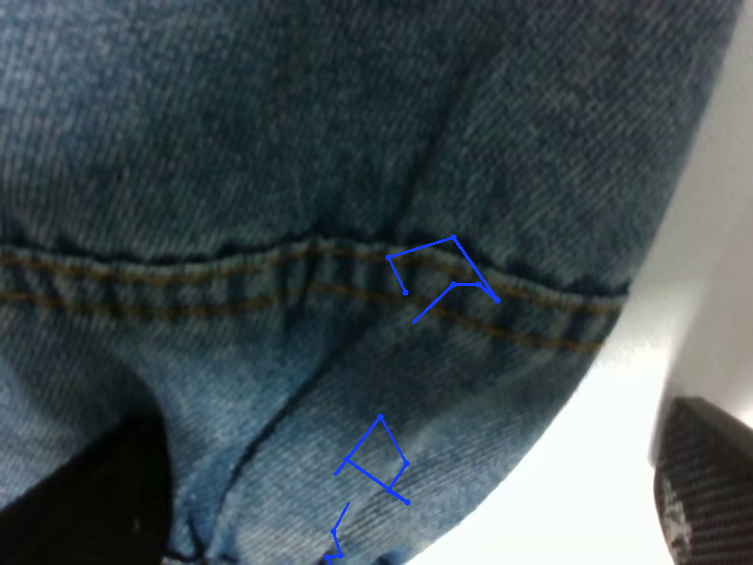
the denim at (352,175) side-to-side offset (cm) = 0.9 left
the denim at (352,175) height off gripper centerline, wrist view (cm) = 6.2 up
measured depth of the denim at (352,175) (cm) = 7.1
